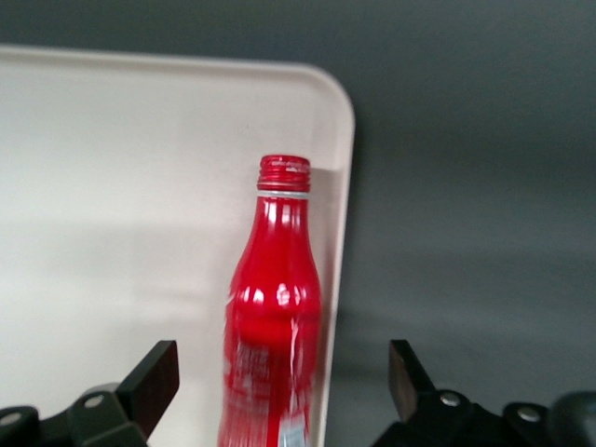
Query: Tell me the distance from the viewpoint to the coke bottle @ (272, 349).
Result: 0.202 meters
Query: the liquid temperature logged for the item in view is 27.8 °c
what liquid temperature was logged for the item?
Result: 27.8 °c
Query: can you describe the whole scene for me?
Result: a shiny red bottle with a red cap is lying on a white tray with rounded corners, close to the tray's right edge. the tray rests on a plain dark grey surface. two black gripper fingers poke in from the bottom left and bottom right.
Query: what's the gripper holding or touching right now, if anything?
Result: nothing, it's open and empty
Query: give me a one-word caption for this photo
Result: bottle
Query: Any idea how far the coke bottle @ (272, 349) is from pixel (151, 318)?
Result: 0.100 meters
